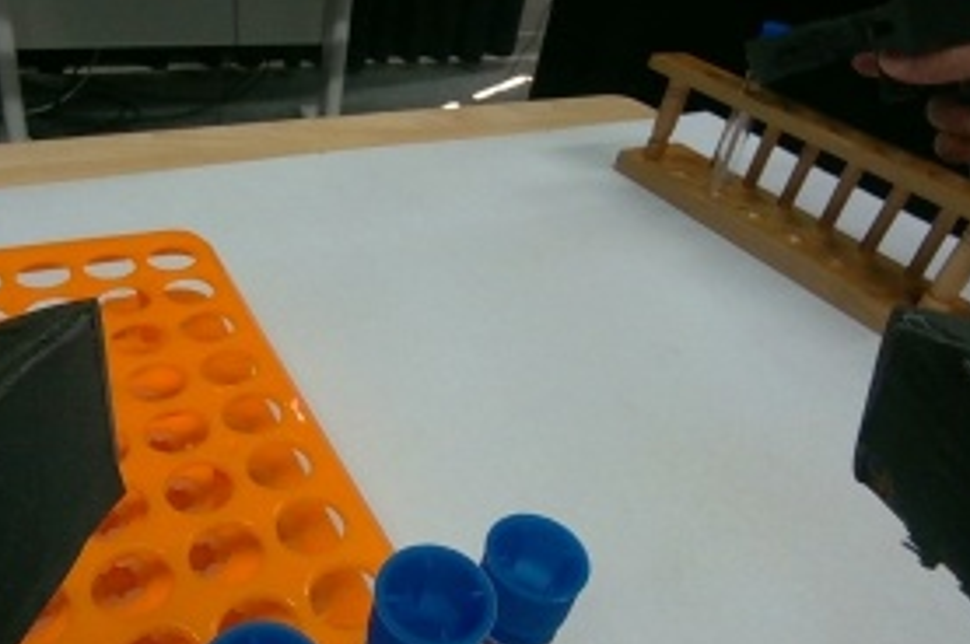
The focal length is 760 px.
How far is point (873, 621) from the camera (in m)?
0.262
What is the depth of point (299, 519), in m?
0.203
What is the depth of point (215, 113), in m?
2.035
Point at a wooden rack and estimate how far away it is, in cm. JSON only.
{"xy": [838, 264], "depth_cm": 45.9}
